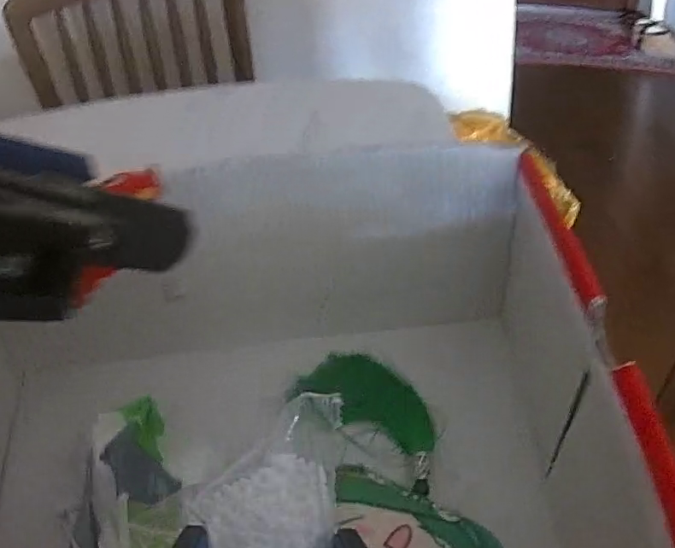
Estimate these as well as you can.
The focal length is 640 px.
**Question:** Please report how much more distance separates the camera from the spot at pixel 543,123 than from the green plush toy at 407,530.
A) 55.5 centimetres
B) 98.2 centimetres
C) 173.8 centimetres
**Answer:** C

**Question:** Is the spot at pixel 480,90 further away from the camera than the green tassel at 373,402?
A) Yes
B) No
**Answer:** A

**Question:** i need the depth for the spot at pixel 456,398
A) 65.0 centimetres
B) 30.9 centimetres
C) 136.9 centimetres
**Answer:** B

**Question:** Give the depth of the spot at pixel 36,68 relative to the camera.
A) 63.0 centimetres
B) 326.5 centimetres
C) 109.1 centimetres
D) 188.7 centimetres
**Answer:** C

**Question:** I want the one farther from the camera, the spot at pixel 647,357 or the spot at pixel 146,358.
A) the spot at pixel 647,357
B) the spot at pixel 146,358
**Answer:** A

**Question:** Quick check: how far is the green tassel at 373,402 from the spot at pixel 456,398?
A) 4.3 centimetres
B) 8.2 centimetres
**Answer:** A

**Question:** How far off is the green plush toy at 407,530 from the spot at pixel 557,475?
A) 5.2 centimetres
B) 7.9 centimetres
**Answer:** B

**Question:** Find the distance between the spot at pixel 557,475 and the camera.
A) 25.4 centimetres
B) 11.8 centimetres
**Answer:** A

